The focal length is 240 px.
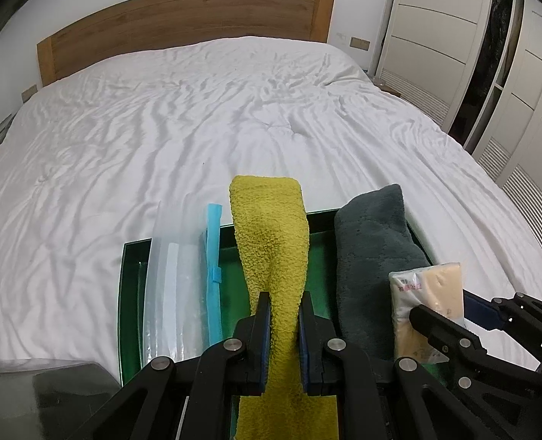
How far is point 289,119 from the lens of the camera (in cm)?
42.8

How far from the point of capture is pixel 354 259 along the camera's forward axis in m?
0.188

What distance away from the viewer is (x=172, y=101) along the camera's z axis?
19.33 inches

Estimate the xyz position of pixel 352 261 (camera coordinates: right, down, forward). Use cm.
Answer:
(6.8, 3.4, 18.9)

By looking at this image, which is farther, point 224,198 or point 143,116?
point 143,116

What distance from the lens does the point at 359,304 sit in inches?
6.63

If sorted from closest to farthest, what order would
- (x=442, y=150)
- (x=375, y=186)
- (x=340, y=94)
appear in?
1. (x=375, y=186)
2. (x=442, y=150)
3. (x=340, y=94)

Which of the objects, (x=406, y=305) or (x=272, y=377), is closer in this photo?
(x=272, y=377)

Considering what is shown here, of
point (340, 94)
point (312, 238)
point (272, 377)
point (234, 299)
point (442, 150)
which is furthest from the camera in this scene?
point (340, 94)

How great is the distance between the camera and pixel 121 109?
1.574 feet

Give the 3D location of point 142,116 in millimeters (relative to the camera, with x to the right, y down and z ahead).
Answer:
(-284, -233, 430)

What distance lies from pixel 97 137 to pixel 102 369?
1.460 ft

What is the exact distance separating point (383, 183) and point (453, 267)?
0.202m

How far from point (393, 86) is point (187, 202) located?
5.574 feet

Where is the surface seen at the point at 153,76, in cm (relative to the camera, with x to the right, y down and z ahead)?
(-42.7, -52.3, 66.0)

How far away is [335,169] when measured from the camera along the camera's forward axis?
0.316 meters

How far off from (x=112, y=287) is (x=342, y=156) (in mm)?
346

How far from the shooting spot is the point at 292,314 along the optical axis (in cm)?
10.2

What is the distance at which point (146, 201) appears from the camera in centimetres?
24.9

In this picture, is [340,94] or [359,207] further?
[340,94]

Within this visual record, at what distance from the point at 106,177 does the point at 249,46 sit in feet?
2.798

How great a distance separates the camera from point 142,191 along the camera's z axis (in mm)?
261

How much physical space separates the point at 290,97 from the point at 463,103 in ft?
3.931
